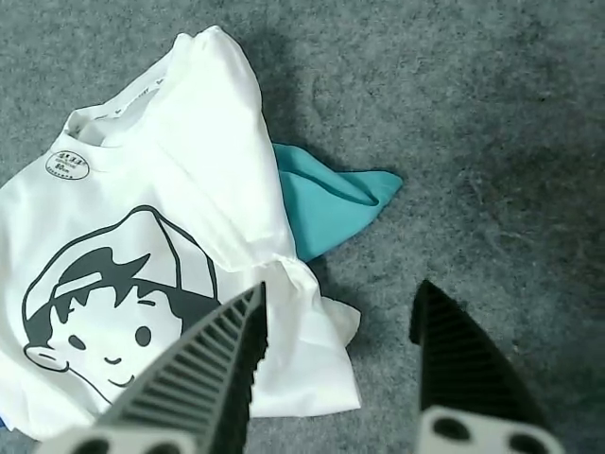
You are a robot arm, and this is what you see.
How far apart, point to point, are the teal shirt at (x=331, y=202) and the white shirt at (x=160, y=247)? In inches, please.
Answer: Just about 4.2 in.
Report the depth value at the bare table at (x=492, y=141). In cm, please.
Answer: Close to 26.0 cm.
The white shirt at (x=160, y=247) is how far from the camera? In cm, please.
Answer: Roughly 25.7 cm.
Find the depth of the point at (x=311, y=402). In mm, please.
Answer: It's about 221 mm away.
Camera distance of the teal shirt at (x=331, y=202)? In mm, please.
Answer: The depth is 266 mm.
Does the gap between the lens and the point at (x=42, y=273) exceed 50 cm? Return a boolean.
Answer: false
